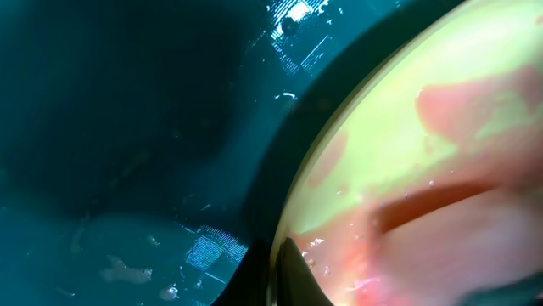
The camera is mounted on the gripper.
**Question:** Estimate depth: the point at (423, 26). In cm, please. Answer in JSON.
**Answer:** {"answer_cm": 8.2}

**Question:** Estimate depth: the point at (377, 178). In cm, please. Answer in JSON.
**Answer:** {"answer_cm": 9.8}

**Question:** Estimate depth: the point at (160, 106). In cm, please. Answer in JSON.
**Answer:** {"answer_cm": 7.5}

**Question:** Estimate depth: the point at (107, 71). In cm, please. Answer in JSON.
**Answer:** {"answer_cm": 7.0}

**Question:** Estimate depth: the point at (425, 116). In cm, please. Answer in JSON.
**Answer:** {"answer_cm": 9.3}

